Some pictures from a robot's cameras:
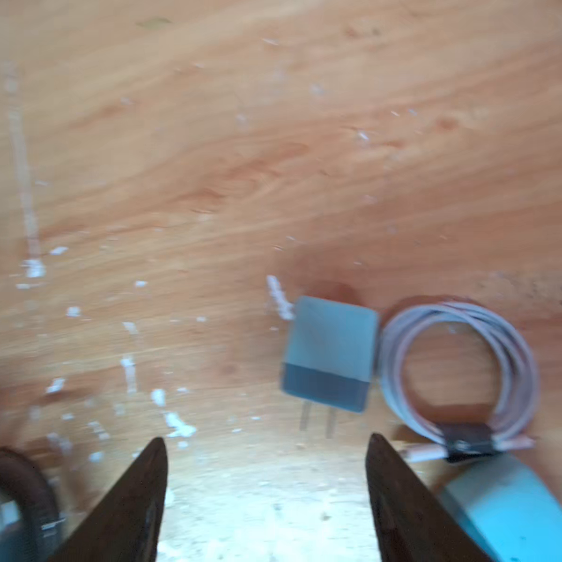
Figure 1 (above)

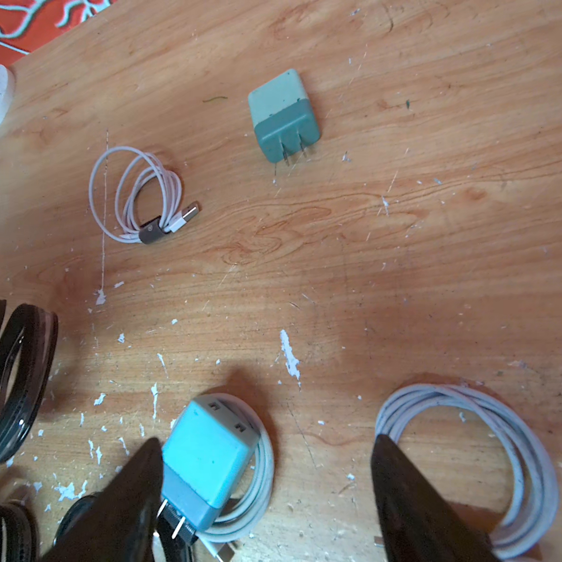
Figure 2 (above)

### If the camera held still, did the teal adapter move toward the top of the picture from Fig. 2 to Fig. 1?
No

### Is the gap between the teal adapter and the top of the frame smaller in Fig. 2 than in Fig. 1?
Yes

